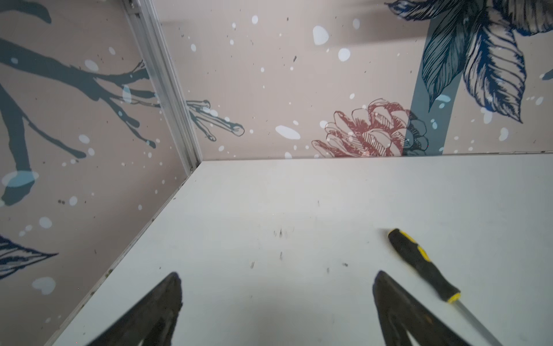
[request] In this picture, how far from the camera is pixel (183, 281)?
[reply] ~25.3 centimetres
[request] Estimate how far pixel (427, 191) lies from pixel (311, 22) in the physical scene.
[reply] ~36.8 centimetres
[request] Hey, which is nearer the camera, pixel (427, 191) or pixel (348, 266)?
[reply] pixel (348, 266)
